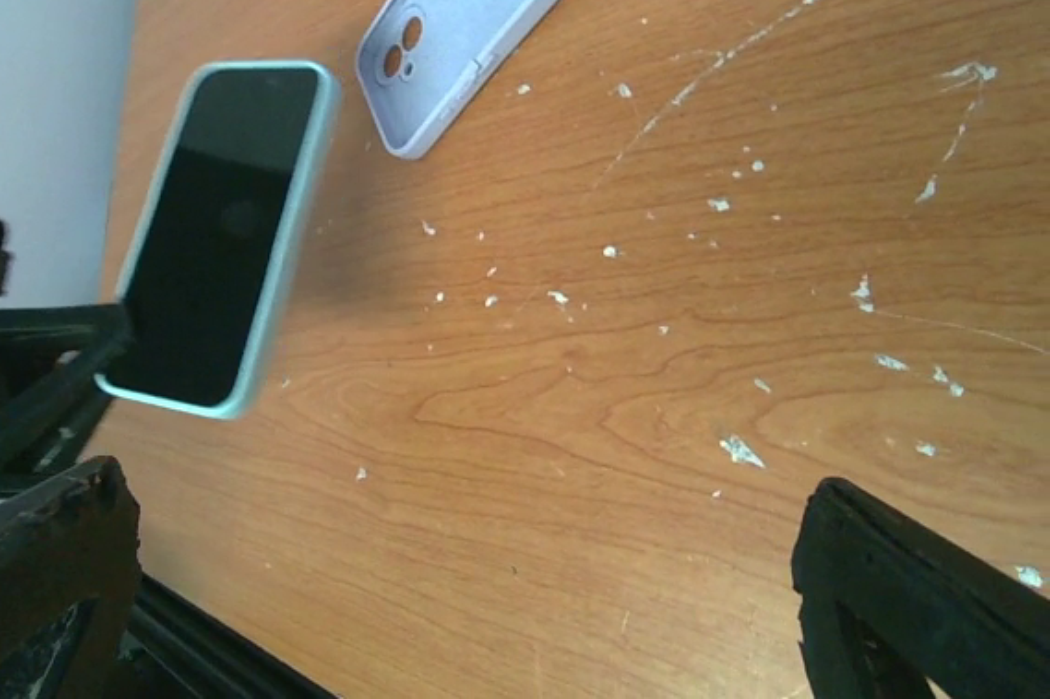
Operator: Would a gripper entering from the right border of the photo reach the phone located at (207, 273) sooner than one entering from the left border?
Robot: no
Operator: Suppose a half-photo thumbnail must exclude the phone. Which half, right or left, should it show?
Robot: right
